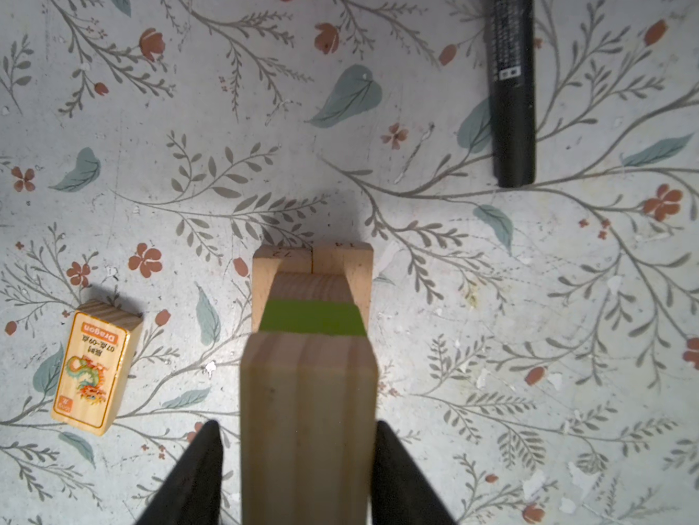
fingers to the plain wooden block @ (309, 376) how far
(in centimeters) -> 3.3
